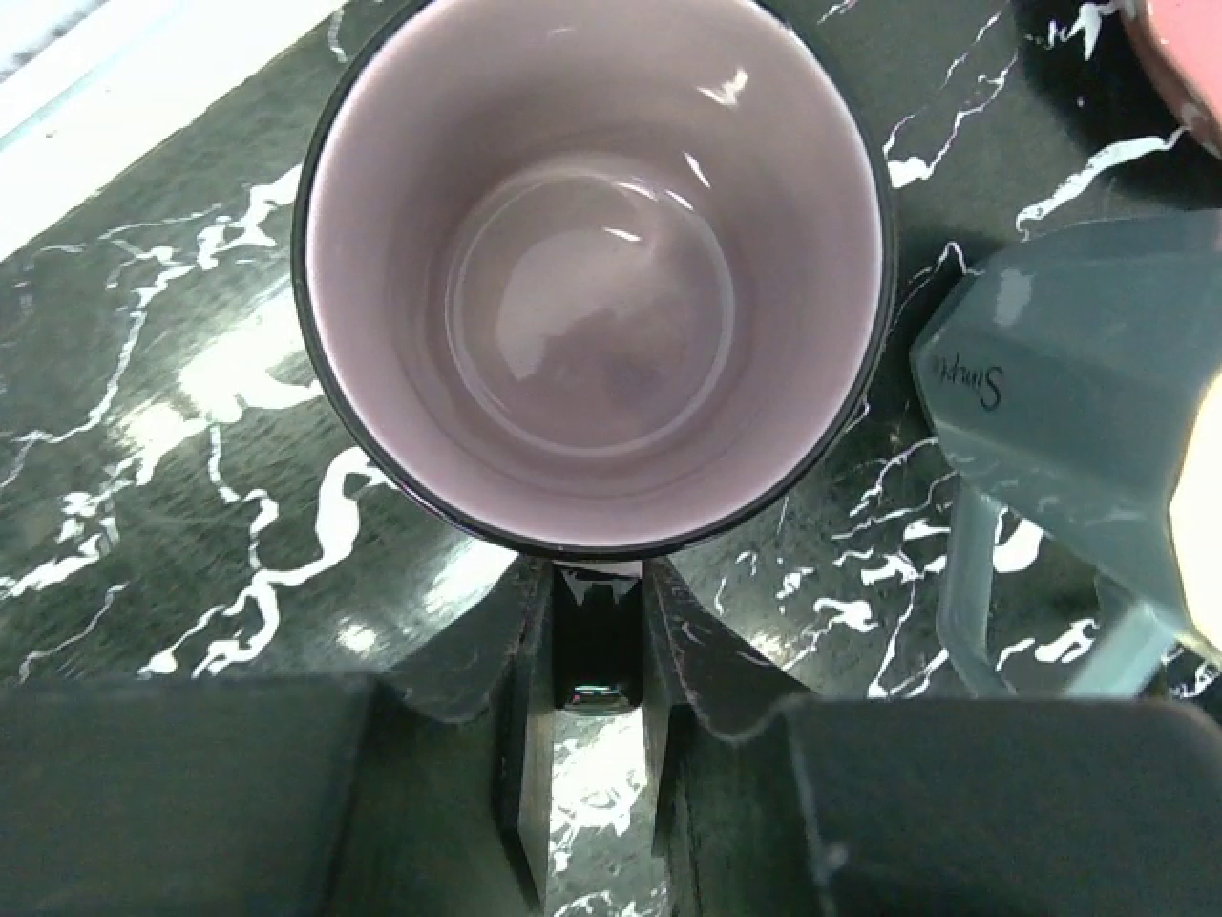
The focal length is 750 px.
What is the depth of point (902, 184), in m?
0.210
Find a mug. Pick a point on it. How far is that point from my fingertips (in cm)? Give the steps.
Where the fingertips would meet: at (604, 562), depth ≈ 14.9 cm
Mug: at (596, 249), depth ≈ 14.0 cm
Forward = object depth − fingertip depth = 14.0 − 14.9 = -0.9 cm
Right of the fingertips ≈ -0.1 cm
Down from the fingertips ≈ -6.0 cm
Distance = √(forward² + right² + down²) = √((-0.9)² + (-0.1)² + (-6.0)²) = 6.1 cm
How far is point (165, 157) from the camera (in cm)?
18.7
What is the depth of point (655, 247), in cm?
14.1
